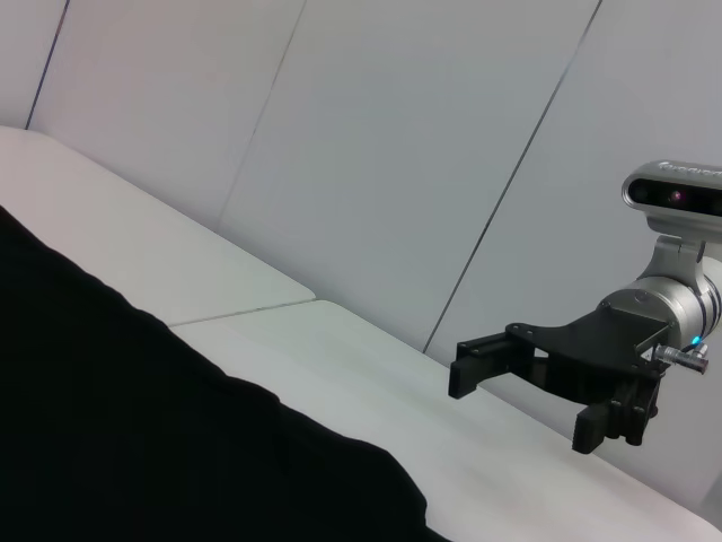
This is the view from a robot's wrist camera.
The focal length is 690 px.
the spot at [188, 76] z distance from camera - 103.0 centimeters
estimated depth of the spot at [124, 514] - 40.0 centimeters
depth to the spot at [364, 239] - 95.9 centimeters
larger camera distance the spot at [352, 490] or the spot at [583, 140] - The spot at [583, 140]
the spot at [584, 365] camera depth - 46.5 centimeters
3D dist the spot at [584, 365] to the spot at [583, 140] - 45.6 centimeters
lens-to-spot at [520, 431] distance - 81.3 centimeters
